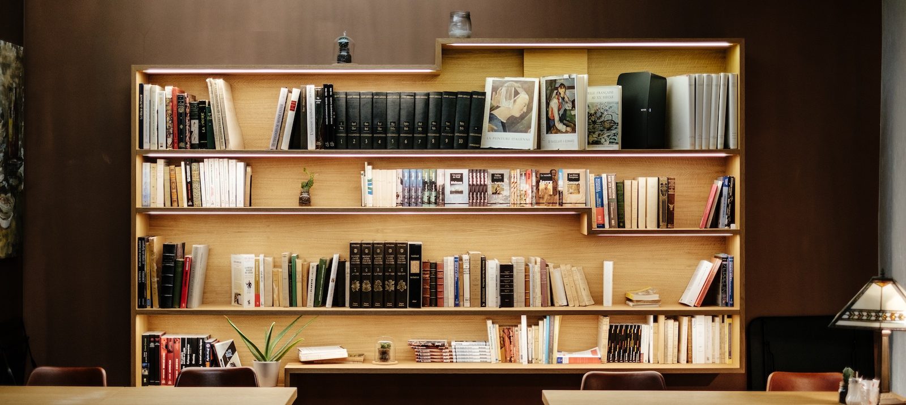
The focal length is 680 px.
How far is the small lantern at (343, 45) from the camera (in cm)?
355.7
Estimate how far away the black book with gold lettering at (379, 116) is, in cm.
349.4
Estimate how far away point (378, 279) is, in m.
3.521
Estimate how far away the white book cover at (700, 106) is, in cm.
344.3
